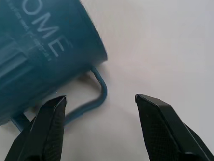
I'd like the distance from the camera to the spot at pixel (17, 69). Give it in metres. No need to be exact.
Roughly 0.08 m.
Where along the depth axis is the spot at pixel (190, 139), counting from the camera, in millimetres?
Roughly 63 mm.
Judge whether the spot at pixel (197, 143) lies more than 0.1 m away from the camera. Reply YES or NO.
NO.
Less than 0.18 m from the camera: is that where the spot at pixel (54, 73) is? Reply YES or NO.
YES.
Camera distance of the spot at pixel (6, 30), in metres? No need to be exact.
Roughly 0.08 m.
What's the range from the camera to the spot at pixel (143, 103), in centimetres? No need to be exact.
Roughly 9 cm.
